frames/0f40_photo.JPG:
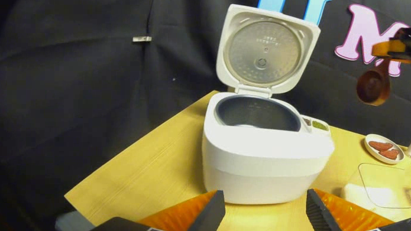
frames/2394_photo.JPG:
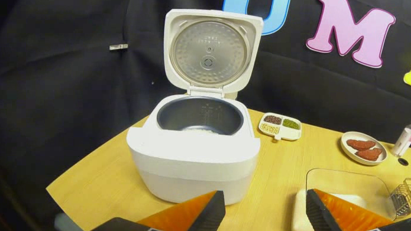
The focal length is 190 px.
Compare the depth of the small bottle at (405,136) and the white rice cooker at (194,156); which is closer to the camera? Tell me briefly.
Looks like the white rice cooker.
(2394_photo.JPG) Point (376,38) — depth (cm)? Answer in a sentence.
Point (376,38) sits about 46 cm away.
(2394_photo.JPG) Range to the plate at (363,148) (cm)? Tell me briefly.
About 50 cm.
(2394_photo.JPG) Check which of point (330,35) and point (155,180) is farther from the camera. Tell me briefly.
point (330,35)
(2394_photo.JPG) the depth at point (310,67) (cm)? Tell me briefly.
Maybe 66 cm.
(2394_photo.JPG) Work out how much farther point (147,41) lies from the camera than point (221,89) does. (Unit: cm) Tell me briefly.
Roughly 37 cm farther from the camera.
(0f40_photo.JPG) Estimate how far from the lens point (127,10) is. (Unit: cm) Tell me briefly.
Close to 68 cm.
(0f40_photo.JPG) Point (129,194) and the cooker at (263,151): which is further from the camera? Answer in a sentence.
Point (129,194) is the more distant one.
